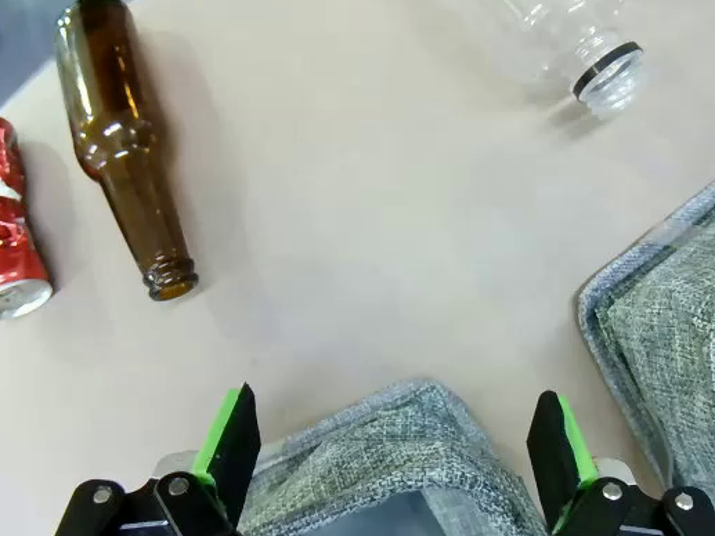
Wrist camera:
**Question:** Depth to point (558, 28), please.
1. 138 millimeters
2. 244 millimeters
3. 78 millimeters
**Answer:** 2.

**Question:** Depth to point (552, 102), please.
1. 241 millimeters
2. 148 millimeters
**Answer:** 1.

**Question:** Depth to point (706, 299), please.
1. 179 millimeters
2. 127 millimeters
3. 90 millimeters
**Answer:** 2.

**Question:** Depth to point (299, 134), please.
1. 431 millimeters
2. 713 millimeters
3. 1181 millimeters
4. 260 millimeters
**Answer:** 4.

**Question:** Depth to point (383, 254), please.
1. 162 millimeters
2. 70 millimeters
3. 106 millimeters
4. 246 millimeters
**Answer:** 4.

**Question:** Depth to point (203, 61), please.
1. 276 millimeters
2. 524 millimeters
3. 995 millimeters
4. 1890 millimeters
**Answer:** 1.

